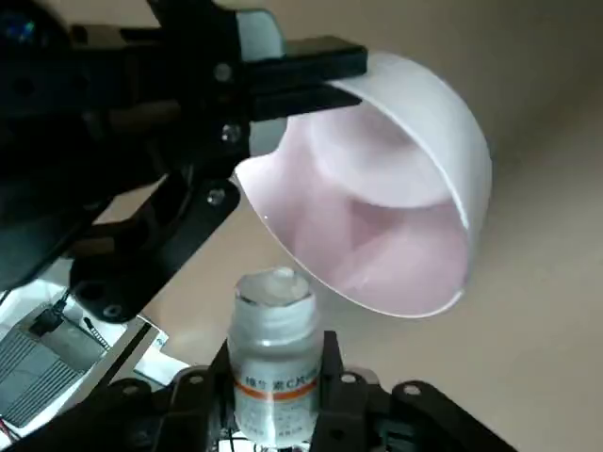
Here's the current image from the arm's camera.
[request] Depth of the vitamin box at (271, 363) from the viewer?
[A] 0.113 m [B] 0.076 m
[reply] [A] 0.113 m
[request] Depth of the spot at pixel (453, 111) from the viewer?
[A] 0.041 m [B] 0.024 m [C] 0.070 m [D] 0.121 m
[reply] [D] 0.121 m
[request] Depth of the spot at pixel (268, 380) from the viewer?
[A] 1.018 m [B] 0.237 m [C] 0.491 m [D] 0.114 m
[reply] [D] 0.114 m
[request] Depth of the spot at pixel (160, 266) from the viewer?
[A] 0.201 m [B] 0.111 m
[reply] [B] 0.111 m
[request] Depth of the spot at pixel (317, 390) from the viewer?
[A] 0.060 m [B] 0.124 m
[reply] [B] 0.124 m
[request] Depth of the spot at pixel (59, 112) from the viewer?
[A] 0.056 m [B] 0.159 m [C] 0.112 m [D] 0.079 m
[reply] [D] 0.079 m
